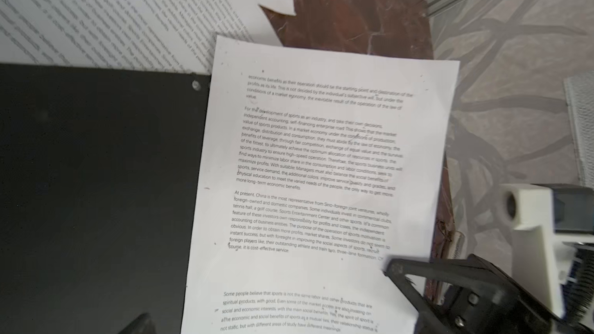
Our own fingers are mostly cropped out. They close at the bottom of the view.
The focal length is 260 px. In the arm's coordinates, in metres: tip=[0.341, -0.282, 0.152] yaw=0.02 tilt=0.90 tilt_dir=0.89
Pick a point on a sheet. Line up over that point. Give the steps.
Sheet: at (321, 163)
Where the gripper would land: (166, 277)
Error right in the picture ≈ 0.110 m
Error up in the picture ≈ 0.088 m
Picture right, in the arm's axes = (cos(yaw), sin(yaw)) = (cos(0.02), sin(0.02)) = (1.000, 0.020)
Picture up, in the arm's axes = (-sin(yaw), cos(yaw)) = (-0.020, 1.000)
Move = error right * picture right + error up * picture up = 0.110 * (1.000, 0.020) + 0.088 * (-0.020, 1.000) = (0.108, 0.090) m
Goal = tip + move = (0.341, -0.282) + (0.108, 0.090) = (0.449, -0.192) m
Distance to move = sqrt(0.108^2 + 0.090^2) = 0.141 m
Lined up already (within 0.02 m)? 0.141 >= 0.02, so no
